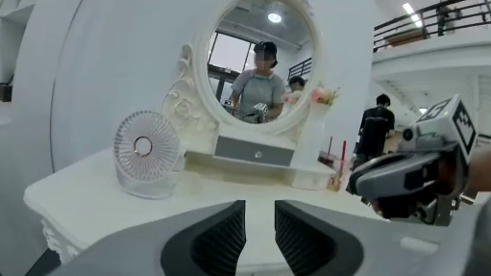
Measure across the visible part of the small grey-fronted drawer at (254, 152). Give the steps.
Actual size ≈ 23.3 cm
Endpoints: (216, 145), (291, 160)
Size in pixels = √((291 − 216)² + (160 − 145)²) = 76 px
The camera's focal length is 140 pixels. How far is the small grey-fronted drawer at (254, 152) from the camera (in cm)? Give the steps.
Depth = focal length × actual size / size in pixels = 140 × 23.3 / 76 = 42.9 cm
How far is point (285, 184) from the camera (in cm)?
53.7
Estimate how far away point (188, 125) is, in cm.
49.2
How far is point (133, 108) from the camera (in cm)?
43.9
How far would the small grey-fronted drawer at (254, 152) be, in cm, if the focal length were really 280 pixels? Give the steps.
Depth = focal length × actual size / size in pixels = 280 × 23.3 / 76 = 85.8 cm
